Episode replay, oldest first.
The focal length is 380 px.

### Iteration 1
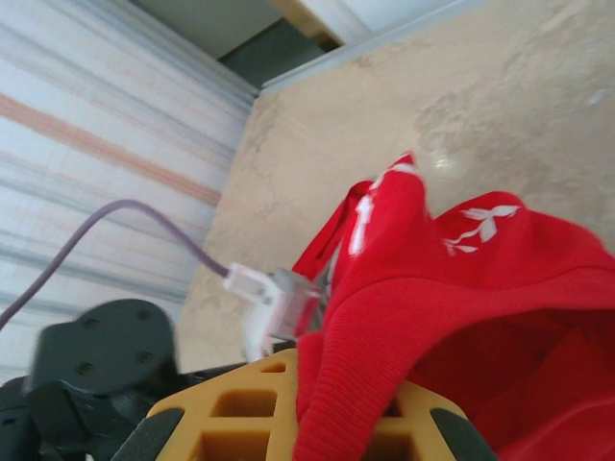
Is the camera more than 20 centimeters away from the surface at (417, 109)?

yes

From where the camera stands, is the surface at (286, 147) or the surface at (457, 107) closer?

the surface at (457, 107)

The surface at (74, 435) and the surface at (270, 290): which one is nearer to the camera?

the surface at (74, 435)

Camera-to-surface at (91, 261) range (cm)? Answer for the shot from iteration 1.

69.6 centimeters

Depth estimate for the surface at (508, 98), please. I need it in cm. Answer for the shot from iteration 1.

36.8 centimeters


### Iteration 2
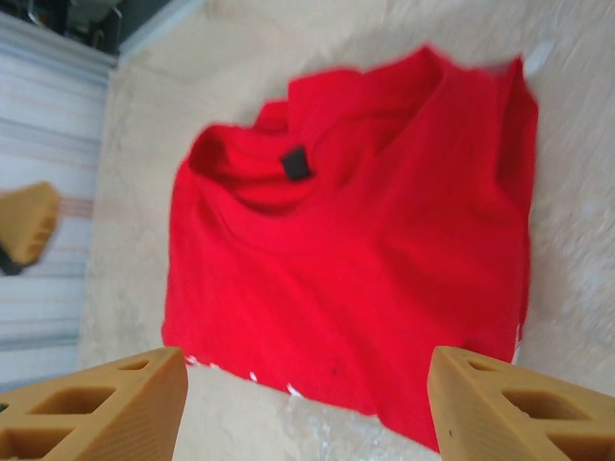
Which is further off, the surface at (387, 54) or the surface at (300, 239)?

the surface at (387, 54)

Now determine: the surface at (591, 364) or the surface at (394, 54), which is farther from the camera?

the surface at (394, 54)

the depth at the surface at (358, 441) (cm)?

21.2 centimeters


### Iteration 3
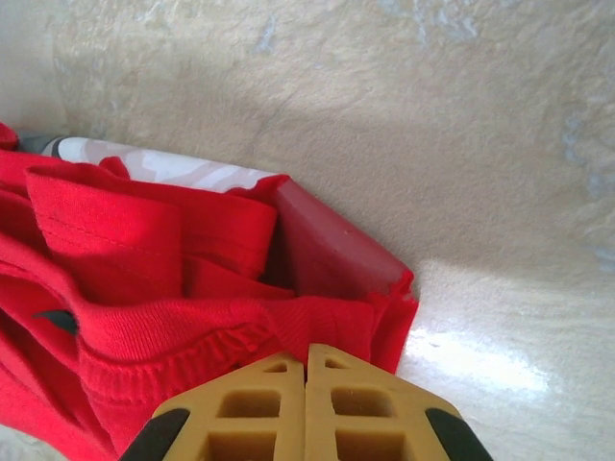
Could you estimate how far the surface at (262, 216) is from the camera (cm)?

11.2 centimeters

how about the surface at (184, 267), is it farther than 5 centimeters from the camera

yes

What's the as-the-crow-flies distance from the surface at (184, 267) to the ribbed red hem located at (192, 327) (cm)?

2.4 centimeters

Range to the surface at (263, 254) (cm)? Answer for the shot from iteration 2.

21.4 centimeters

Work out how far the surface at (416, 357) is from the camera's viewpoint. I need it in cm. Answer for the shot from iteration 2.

15.9 centimeters

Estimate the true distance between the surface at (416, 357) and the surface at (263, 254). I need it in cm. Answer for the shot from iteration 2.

9.8 centimeters

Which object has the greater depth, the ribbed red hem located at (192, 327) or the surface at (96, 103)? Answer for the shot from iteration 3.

the surface at (96, 103)

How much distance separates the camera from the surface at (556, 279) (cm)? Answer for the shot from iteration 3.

9.6 centimeters

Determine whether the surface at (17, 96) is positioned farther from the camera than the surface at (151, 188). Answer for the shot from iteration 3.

yes

